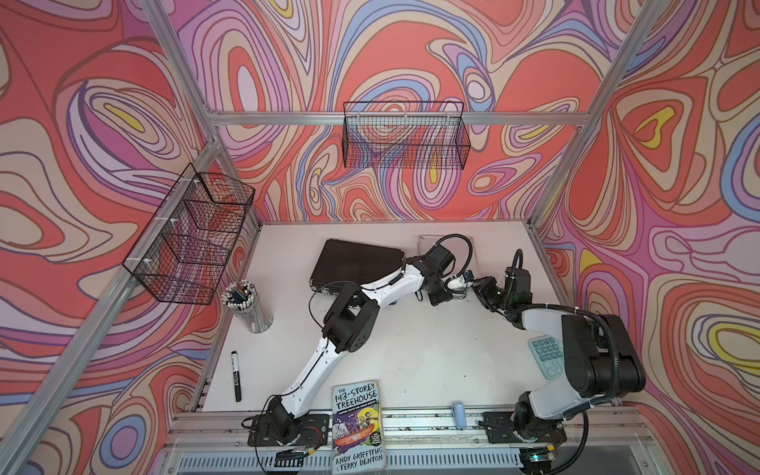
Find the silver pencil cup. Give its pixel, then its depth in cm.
(245, 303), 79.0 cm
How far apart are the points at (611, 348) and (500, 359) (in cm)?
39.1
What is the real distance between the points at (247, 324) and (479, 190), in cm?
95.7
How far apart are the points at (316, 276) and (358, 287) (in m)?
0.400
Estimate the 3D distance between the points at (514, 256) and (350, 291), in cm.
45.0
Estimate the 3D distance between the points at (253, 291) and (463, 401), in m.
0.653
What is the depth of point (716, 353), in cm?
58.2
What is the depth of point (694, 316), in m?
0.620
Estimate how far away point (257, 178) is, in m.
1.085
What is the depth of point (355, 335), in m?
0.590
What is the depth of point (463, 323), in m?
0.936
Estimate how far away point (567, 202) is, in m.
1.045
